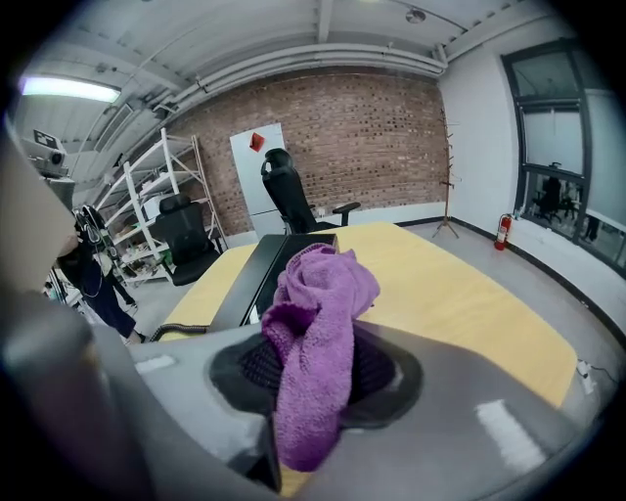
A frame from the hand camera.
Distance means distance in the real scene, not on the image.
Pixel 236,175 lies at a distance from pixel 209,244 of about 101.3 cm.
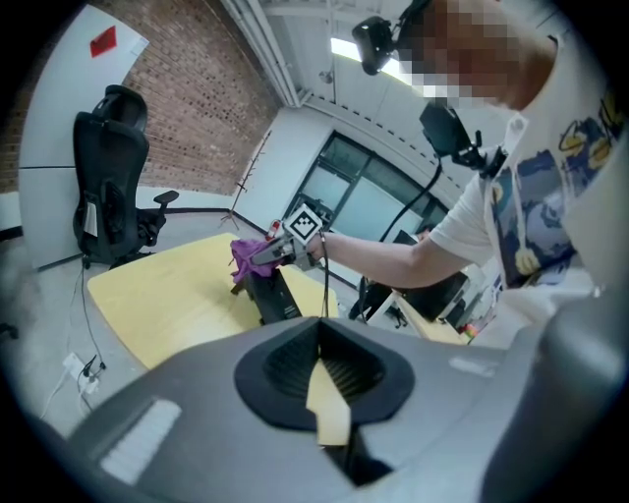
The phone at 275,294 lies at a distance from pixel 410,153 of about 300.4 cm.
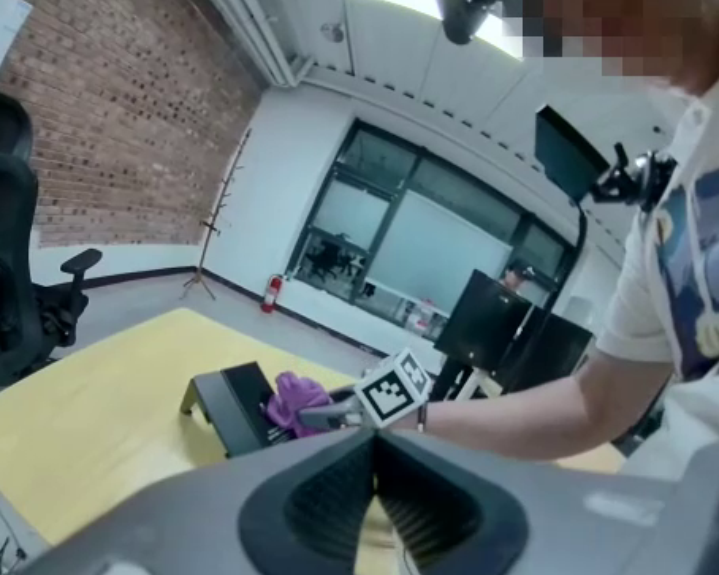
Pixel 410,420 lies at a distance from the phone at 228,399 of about 24.4 cm.
